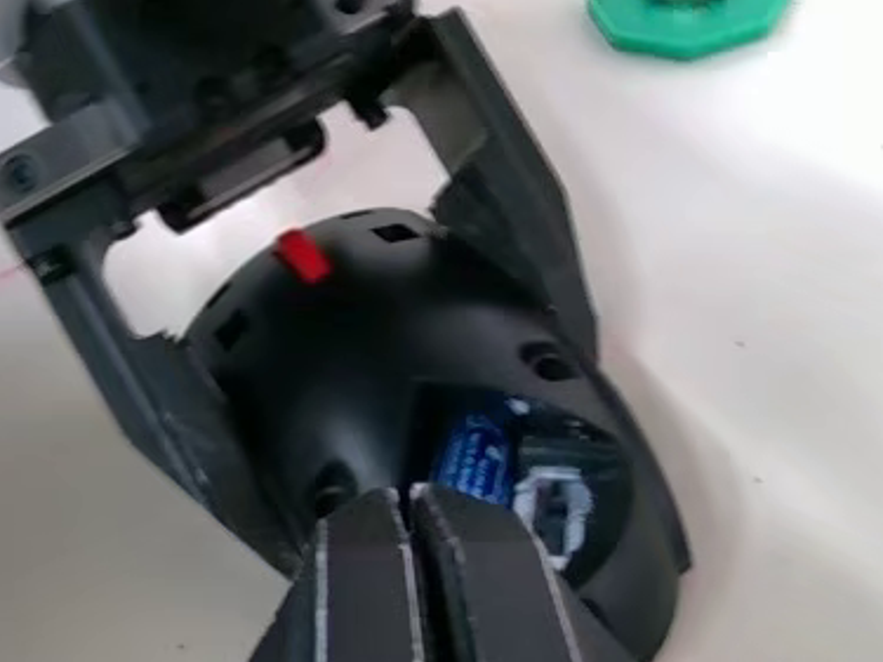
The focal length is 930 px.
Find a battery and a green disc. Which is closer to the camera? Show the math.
Battery: at (474, 465), depth ≈ 14.2 cm
Green disc: at (684, 31), depth ≈ 21.4 cm
Depths: 14.2 < 21.4
Closer to the camera: battery
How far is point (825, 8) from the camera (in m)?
0.21
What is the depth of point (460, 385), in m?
0.14
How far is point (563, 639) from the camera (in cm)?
6.7
